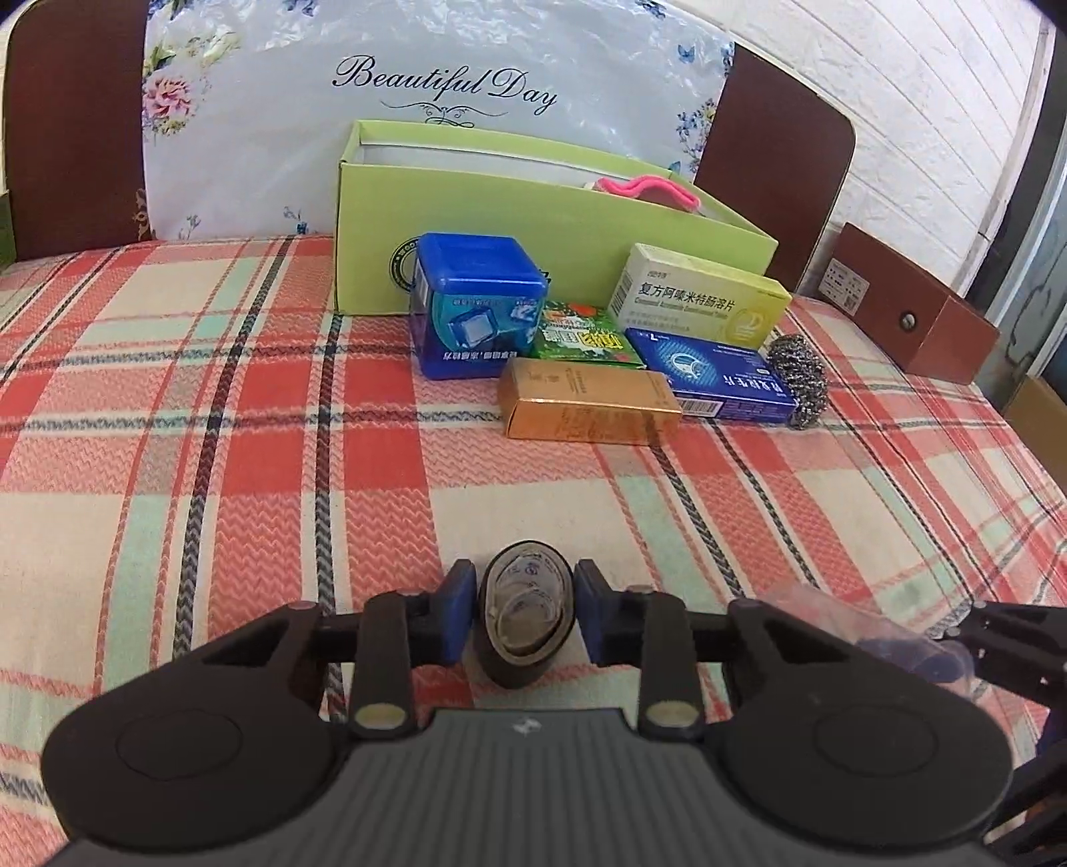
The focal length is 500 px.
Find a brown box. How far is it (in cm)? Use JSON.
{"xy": [565, 401], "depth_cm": 21.5}
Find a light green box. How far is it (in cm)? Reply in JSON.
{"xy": [409, 179], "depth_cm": 21.2}
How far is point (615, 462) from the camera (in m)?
0.229
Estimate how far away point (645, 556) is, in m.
0.193
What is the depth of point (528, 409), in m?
0.214
